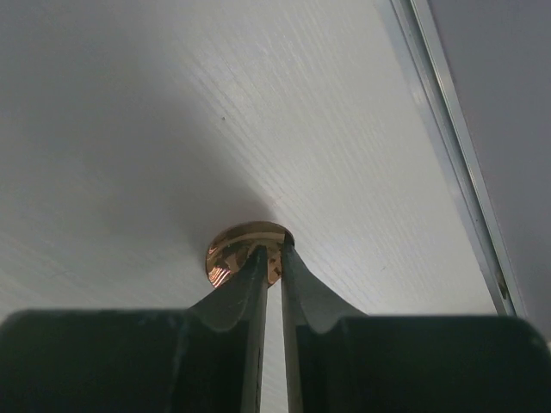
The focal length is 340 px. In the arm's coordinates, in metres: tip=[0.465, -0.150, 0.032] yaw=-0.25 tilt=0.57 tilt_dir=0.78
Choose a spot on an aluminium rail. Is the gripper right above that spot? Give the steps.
Aluminium rail: pixel (448, 129)
Going straight down, the gripper lands at: (269, 245)
Offset right in the picture ≈ 0.129 m
Offset up in the picture ≈ 0.039 m
Picture right, in the arm's axes = (cos(yaw), sin(yaw)) = (cos(-0.25), sin(-0.25)) = (0.969, -0.247)
Picture up, in the arm's axes = (-sin(yaw), cos(yaw)) = (0.247, 0.969)
Move = offset right * picture right + offset up * picture up = 0.129 * (0.969, -0.247) + 0.039 * (0.247, 0.969) = (0.135, 0.006) m
New position = tip + move = (0.465, -0.150) + (0.135, 0.006) = (0.600, -0.144) m
Length of the move = sqrt(0.135^2 + 0.006^2) = 0.135 m
Lined up (within 0.02 m)? 0.135 >= 0.02, so no
